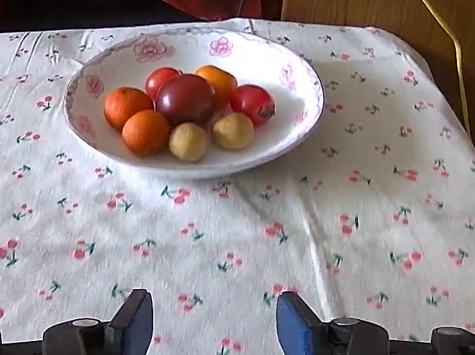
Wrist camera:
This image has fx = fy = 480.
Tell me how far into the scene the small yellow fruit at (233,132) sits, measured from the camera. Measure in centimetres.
Roughly 29.8 cm.
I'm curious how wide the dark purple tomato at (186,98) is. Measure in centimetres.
Roughly 3.9 cm.
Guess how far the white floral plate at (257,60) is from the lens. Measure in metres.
Roughly 0.369 m.
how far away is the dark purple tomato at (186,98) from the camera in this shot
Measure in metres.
Roughly 0.299 m.
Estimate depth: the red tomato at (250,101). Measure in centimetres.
Roughly 31.4 cm.
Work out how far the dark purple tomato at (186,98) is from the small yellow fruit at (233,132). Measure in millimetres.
Roughly 37 mm.
